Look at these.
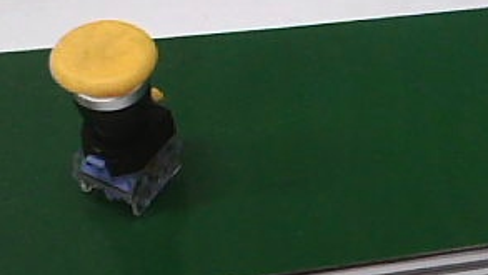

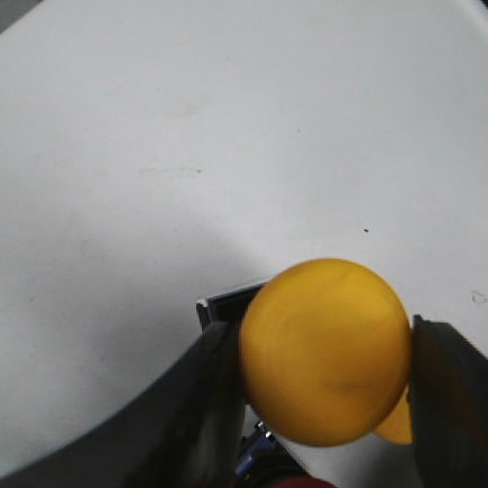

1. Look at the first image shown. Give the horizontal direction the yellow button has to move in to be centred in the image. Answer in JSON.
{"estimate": "right"}
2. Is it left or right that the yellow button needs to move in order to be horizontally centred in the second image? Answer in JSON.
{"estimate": "left"}
